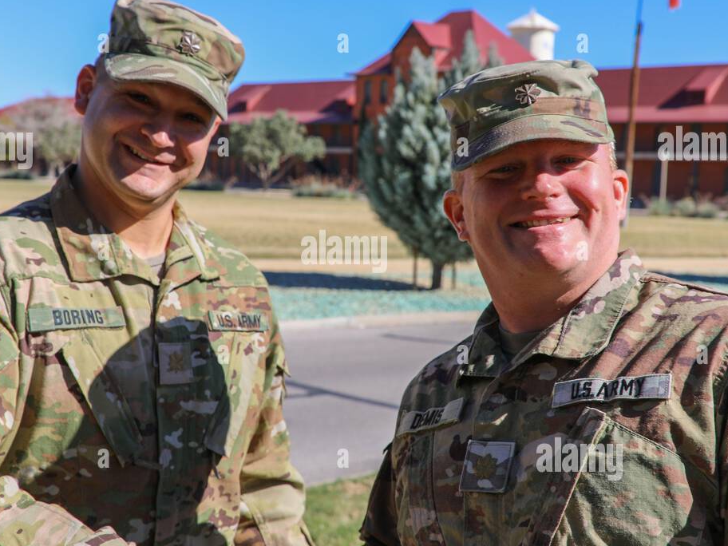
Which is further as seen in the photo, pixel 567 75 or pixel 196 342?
pixel 196 342

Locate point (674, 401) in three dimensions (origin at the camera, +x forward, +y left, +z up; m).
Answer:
(1.88, -0.64, -0.27)

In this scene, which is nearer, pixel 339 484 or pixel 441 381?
pixel 441 381

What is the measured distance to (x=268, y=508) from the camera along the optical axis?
117 inches

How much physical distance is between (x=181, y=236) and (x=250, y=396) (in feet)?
1.86

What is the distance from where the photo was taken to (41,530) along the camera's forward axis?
2151 millimetres

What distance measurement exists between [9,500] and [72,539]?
175 mm

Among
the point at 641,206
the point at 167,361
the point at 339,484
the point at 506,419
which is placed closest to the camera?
the point at 506,419

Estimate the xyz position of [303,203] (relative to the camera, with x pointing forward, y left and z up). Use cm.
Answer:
(4958, 329, 380)

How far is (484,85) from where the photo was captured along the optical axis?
2232 mm

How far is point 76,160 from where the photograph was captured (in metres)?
2.93

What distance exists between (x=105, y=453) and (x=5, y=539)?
18.4 inches

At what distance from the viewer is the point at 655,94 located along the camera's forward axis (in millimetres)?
60622

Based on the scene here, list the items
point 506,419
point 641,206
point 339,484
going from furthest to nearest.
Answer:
point 641,206, point 339,484, point 506,419

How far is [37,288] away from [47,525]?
675 mm

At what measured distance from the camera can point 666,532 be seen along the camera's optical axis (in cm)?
185

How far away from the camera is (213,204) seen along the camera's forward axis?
4435cm

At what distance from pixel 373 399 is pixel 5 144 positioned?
4502 mm

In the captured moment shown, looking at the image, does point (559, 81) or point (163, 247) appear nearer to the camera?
point (559, 81)

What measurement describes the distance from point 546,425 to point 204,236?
1.50 meters

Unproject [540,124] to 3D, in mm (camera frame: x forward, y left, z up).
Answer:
(2106, -404, 341)

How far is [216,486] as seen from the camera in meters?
2.76

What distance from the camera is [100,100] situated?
275 centimetres
